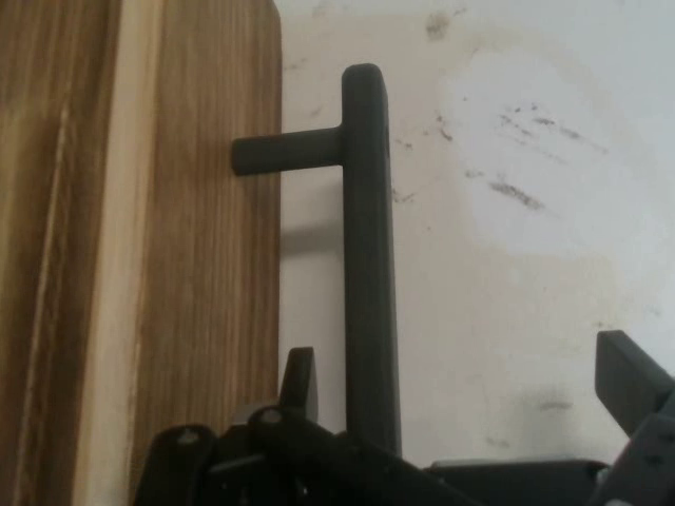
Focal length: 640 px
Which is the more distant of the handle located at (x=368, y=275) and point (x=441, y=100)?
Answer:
Point (x=441, y=100) is farther.
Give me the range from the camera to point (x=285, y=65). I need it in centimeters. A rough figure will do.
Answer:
The depth is 31 centimeters.
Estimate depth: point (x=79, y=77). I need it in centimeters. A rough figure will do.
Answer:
Somewhere near 16 centimeters.
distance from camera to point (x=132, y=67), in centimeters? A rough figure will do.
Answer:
Point (x=132, y=67) sits about 17 centimeters away.
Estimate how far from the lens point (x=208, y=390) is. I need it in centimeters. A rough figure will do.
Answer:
That's 19 centimeters.
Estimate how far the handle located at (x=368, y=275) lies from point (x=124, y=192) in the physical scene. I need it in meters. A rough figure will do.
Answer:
Around 0.08 meters, point to point.
